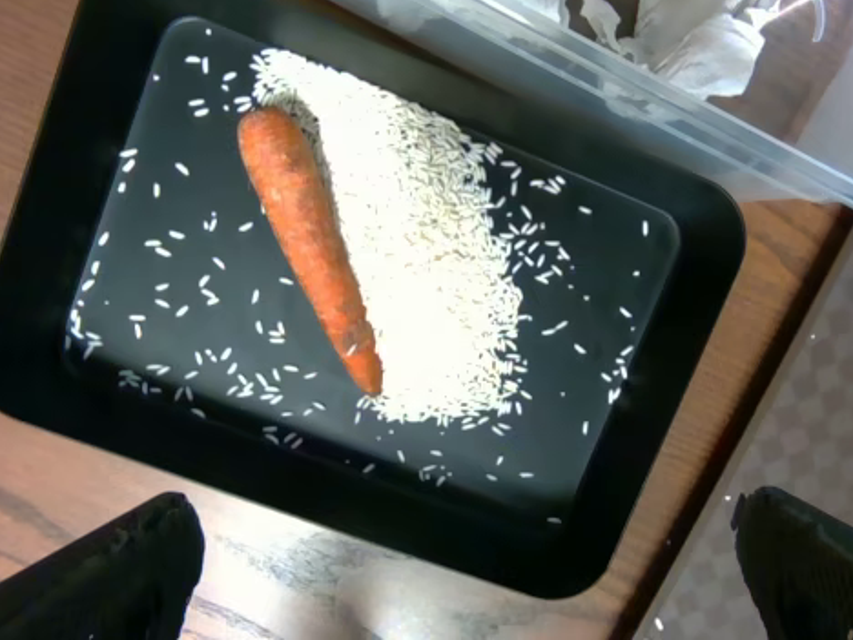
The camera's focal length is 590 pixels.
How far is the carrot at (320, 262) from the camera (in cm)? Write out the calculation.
True size ≈ 12.8 cm
Edges: (260, 111), (373, 394)
Apparent size = √((373 − 260)² + (394 − 111)²) = 305 px
Depth = focal length × true size / apparent size = 590 × 12.8 / 305 = 24.8 cm
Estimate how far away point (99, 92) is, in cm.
23.6
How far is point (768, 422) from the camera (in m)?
0.290
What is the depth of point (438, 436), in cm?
28.1
